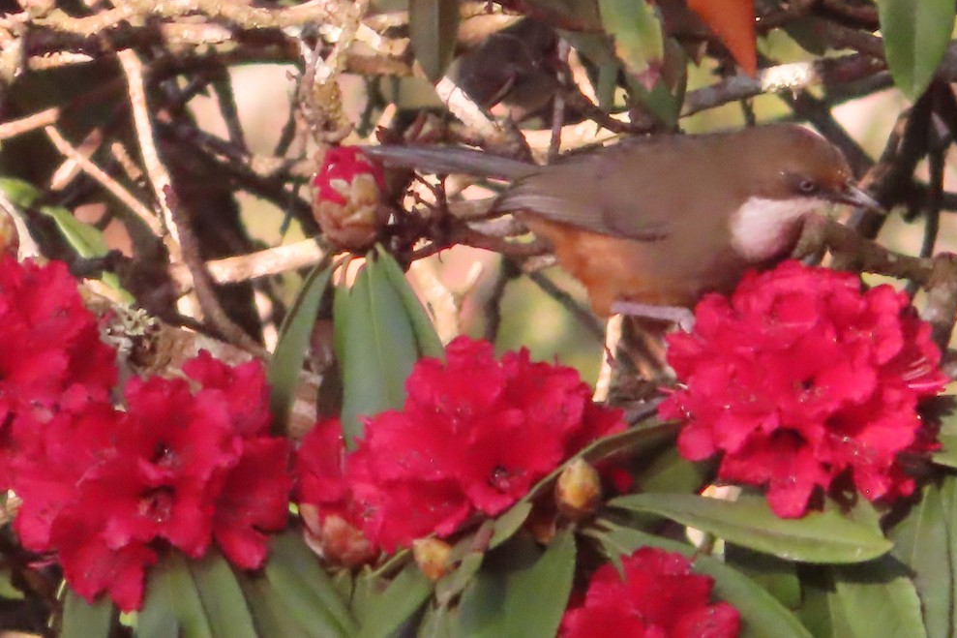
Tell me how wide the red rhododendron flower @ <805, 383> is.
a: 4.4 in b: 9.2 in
a
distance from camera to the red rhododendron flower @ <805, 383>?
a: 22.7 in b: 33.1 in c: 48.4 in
b
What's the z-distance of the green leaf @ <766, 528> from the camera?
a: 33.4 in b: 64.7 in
a
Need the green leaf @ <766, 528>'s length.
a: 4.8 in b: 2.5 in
a
